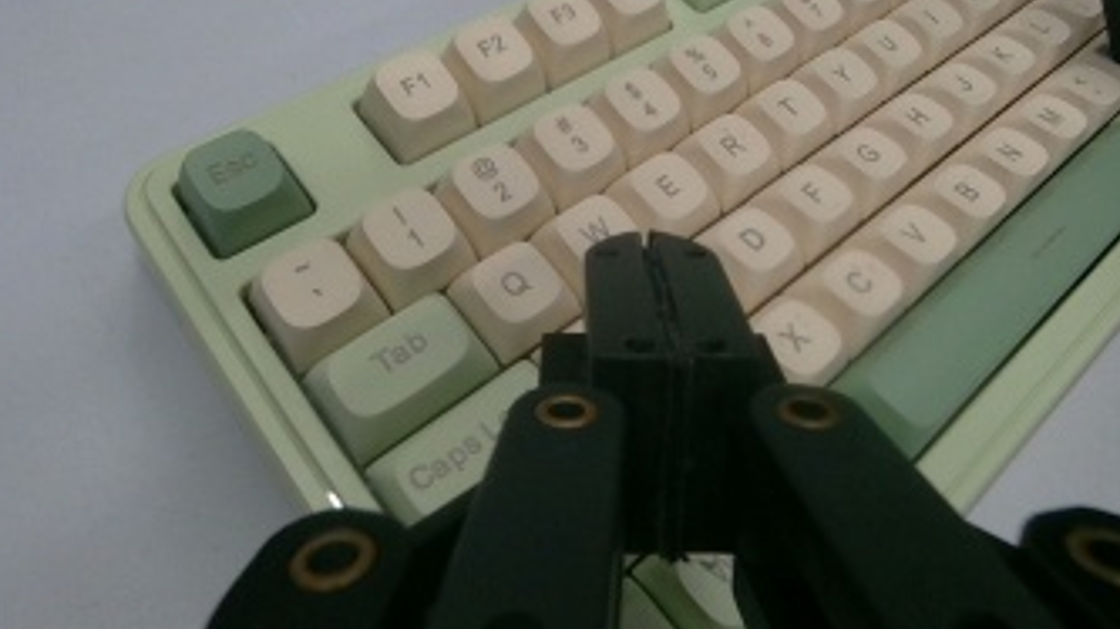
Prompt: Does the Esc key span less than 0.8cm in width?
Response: No.

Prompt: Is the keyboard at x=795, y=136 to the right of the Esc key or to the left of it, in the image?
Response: Right.

